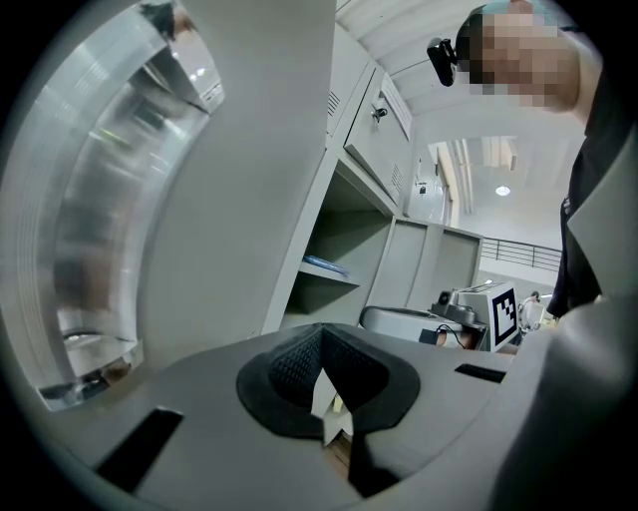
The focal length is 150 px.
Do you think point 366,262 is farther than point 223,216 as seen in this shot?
Yes

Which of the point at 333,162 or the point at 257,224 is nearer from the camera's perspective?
the point at 257,224

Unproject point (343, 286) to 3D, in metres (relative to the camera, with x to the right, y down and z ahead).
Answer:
(0.075, 0.117, 0.505)

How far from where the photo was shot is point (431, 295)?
1.099ft

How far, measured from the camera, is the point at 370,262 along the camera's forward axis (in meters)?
0.453

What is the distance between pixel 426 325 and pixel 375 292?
11.48 inches

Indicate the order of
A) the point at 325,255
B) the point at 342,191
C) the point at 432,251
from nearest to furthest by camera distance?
the point at 432,251, the point at 342,191, the point at 325,255

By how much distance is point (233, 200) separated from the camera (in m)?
0.165

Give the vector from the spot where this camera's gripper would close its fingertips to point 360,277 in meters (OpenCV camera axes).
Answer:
(0.115, 0.026, 0.353)

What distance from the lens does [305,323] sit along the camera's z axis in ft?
1.624

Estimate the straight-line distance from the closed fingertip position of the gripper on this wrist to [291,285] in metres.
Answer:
0.147

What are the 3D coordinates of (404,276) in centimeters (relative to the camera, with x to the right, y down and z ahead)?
(22.5, 6.6, 37.7)

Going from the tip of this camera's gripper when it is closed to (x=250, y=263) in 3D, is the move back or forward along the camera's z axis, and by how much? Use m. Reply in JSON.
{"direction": "forward", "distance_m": 0.084}

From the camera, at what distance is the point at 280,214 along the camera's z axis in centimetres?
20.8

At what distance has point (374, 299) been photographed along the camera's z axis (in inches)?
16.02

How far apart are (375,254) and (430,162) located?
0.602 metres

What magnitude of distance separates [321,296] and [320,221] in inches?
14.27

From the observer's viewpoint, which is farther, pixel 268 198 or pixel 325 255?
pixel 325 255

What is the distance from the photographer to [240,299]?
0.192 m

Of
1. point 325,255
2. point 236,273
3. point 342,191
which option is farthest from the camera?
point 325,255

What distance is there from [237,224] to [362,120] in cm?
33.0

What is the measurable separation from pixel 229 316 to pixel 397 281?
0.393 meters

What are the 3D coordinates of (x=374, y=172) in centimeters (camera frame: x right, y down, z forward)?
(12.2, -18.7, 31.3)

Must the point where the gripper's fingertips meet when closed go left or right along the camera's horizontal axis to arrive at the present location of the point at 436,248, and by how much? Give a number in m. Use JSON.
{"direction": "right", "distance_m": 0.291}

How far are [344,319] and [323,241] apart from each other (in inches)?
13.48

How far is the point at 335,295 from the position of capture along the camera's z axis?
1.700ft

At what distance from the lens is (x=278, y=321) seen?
24.0 cm
